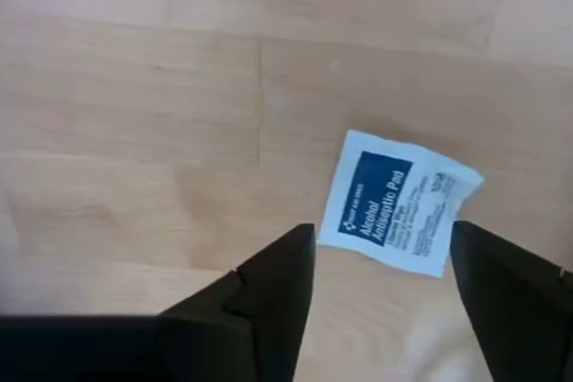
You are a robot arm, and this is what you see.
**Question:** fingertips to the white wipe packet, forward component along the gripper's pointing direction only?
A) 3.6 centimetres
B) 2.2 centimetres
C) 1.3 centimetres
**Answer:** A

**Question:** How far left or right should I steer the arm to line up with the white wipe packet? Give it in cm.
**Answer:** 1.1 centimetres to the right

